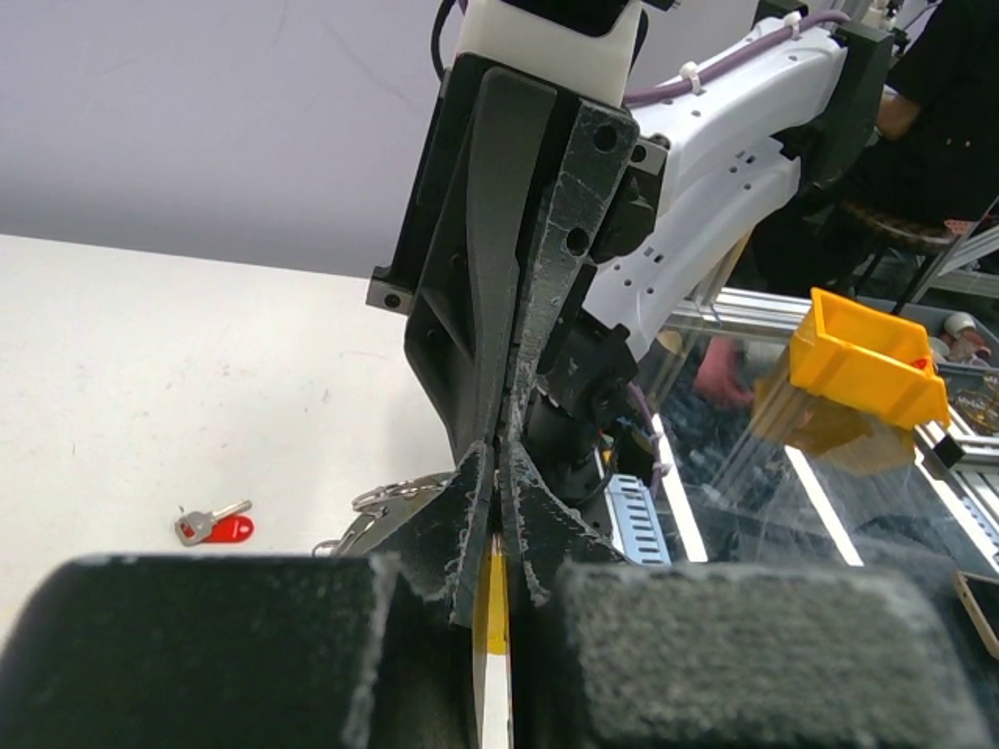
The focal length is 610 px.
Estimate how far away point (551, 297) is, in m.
0.19
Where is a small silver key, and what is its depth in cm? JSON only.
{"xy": [195, 526], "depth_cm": 43.4}
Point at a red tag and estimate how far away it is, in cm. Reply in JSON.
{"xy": [234, 529], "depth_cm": 44.1}
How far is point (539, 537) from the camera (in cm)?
8.7
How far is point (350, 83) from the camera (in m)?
0.63
